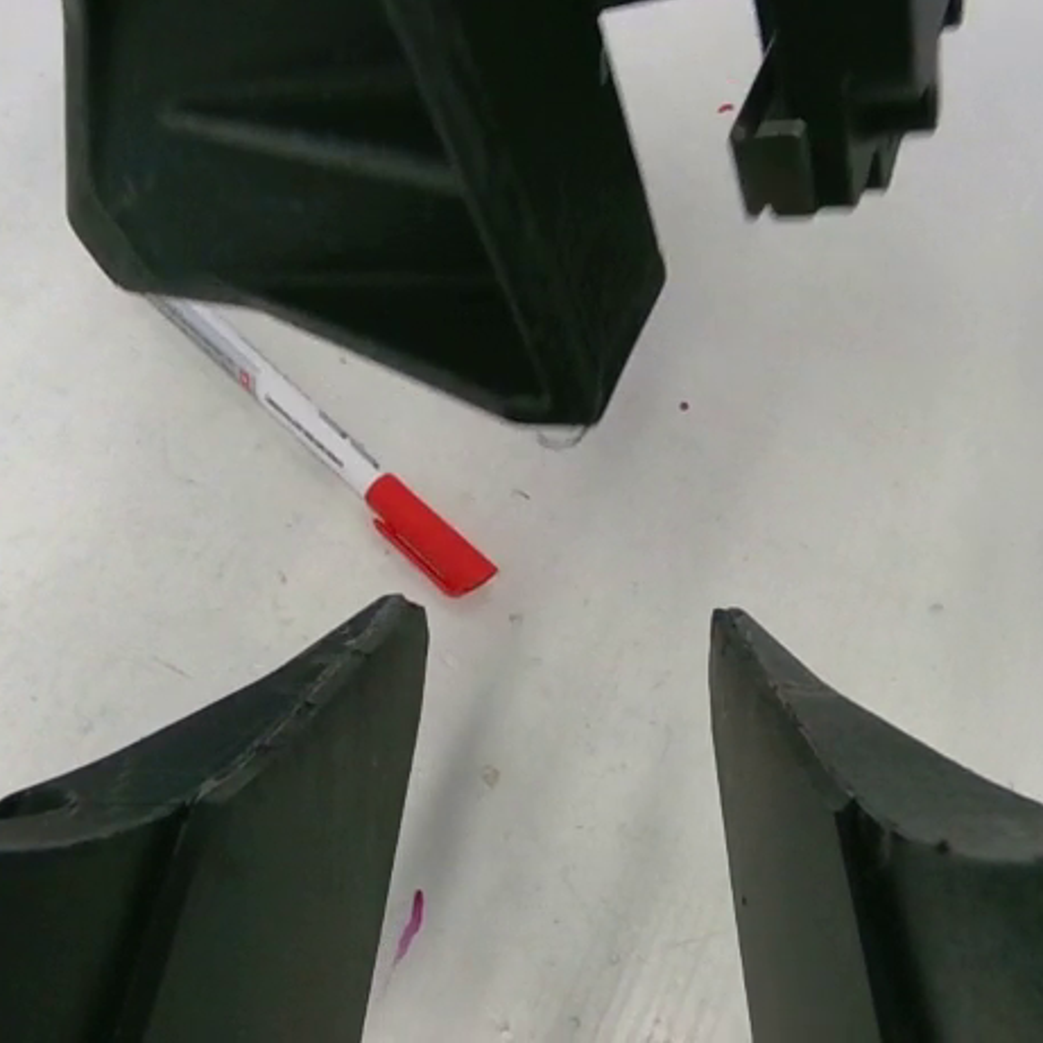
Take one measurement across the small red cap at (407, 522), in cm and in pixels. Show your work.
Actual size ≈ 4.1 cm
Edge pixels: (370, 487), (476, 585)
Apparent size = sqrt((476 - 370)^2 + (585 - 487)^2) = 144 px
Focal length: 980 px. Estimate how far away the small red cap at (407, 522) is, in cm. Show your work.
Distance from the camera = focal length * actual size / apparent size = 980 * 4.1 / 144 = 27.9 cm
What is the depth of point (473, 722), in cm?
26.1
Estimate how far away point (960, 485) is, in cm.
32.3
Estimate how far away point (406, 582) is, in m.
0.273
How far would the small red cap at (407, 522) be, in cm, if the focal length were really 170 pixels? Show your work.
Distance from the camera = focal length * actual size / apparent size = 170 * 4.1 / 144 = 4.8 cm
